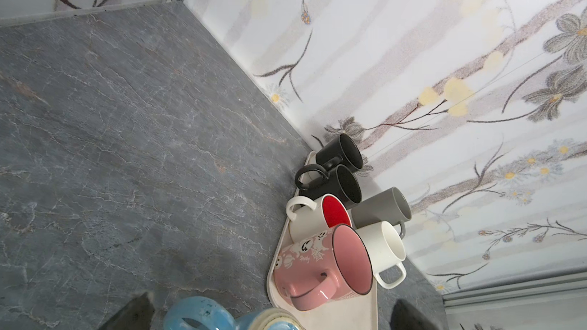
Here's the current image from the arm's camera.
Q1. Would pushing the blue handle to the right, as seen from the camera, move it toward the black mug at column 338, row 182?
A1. Yes.

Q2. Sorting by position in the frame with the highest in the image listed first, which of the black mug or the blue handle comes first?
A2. The black mug.

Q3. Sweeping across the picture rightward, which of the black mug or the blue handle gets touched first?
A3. The blue handle.

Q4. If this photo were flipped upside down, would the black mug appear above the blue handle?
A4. No.

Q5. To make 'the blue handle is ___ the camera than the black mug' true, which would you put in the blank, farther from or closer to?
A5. Closer to.

